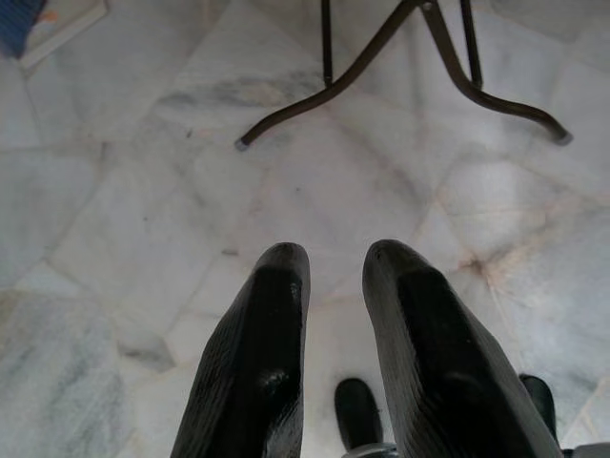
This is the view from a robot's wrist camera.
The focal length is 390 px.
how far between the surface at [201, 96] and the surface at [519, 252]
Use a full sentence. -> The vector from the surface at [201, 96] to the surface at [519, 252] has a length of 74.5 cm.
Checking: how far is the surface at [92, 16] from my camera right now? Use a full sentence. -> The estimated depth of the surface at [92, 16] from the camera is 96.6 cm.
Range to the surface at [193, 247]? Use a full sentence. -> From where the picture was taken, the surface at [193, 247] is about 80.3 cm away.
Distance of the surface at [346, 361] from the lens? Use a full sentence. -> The z-distance from the camera to the surface at [346, 361] is 69.8 cm.
